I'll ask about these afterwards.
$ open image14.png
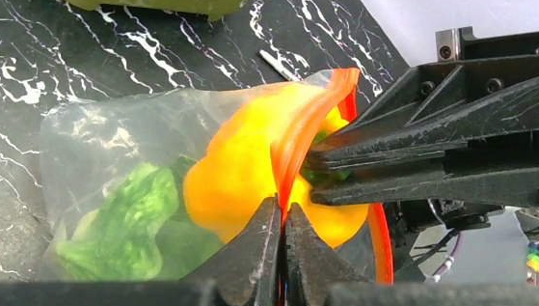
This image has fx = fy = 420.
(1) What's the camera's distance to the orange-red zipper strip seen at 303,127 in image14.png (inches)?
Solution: Its depth is about 5.6 inches.
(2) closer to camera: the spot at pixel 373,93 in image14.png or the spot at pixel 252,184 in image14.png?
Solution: I'd say the spot at pixel 252,184 in image14.png.
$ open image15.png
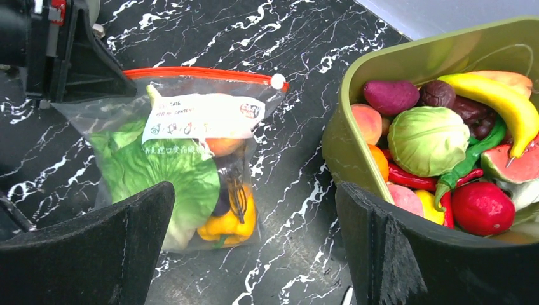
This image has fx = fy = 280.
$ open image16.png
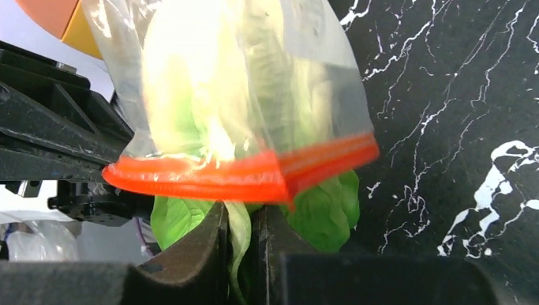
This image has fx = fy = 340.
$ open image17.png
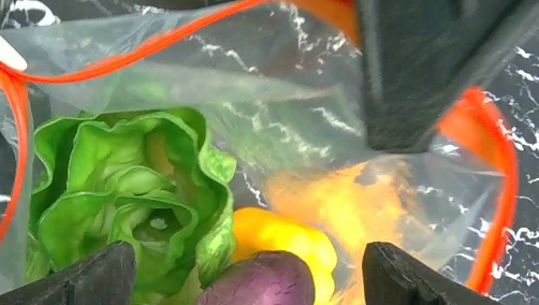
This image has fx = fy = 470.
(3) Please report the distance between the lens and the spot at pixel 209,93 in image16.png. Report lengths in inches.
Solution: The depth is 4.8 inches.
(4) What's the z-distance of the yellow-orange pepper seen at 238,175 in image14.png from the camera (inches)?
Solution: Depth: 6.3 inches.
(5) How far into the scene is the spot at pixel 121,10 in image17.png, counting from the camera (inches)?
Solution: Approximately 15.0 inches.
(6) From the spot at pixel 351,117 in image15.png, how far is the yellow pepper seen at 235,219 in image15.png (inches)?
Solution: Roughly 7.3 inches.
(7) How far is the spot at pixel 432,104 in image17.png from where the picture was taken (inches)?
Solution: Somewhere near 4.4 inches.
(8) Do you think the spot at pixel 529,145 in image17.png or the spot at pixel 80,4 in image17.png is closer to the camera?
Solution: The spot at pixel 80,4 in image17.png is closest.
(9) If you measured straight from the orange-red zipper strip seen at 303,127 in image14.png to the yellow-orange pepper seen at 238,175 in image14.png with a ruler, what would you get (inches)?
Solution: My estimate is 1.3 inches.
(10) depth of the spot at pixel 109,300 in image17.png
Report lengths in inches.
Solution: Somewhere near 4.8 inches.
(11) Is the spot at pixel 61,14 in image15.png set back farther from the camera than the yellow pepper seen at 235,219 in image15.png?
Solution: No.
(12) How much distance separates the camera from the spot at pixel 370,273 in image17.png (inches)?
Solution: The camera is 5.4 inches from the spot at pixel 370,273 in image17.png.
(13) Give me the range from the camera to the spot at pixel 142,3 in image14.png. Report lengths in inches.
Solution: Roughly 16.8 inches.
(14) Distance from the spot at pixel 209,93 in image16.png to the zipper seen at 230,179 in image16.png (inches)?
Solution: Close to 1.3 inches.
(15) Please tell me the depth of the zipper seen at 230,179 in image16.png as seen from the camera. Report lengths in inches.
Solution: Estimated at 4.4 inches.
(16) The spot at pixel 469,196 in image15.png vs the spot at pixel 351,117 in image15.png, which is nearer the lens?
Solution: I'd say the spot at pixel 351,117 in image15.png.
